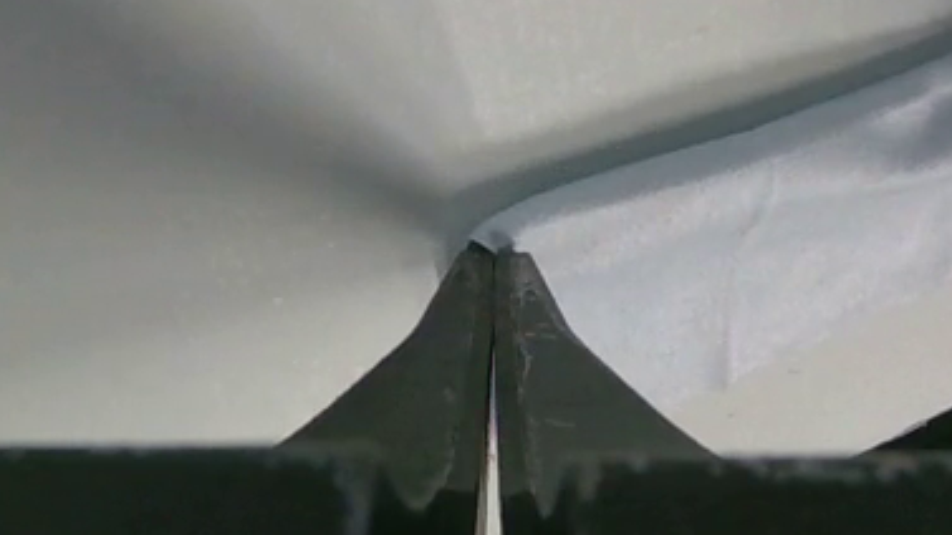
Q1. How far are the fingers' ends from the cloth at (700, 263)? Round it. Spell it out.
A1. Five centimetres.

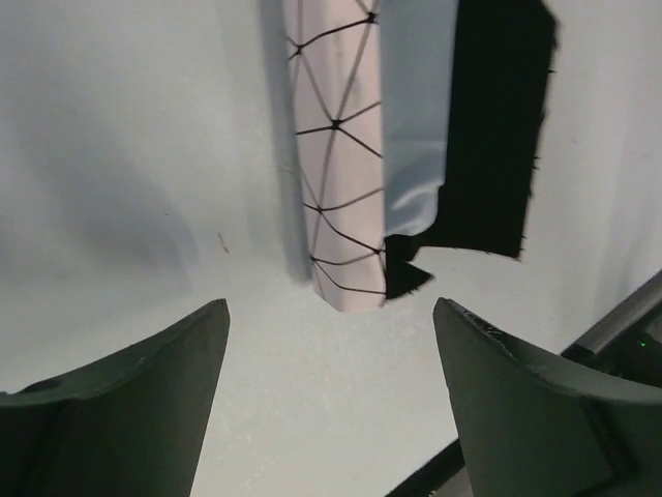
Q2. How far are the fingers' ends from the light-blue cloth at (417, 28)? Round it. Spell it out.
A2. Twelve centimetres.

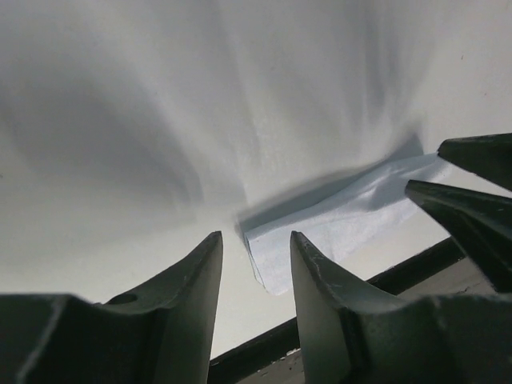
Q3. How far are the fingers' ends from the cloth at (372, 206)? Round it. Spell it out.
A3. Ten centimetres.

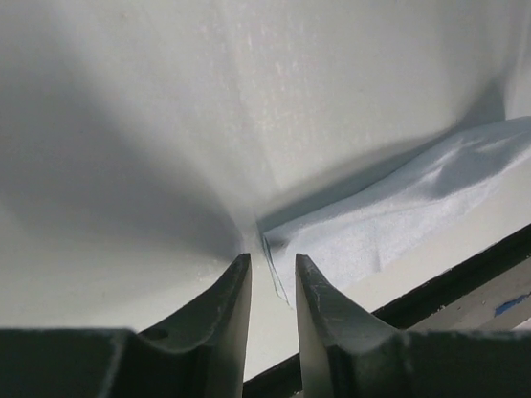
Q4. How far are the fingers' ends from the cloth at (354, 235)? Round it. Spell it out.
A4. Five centimetres.

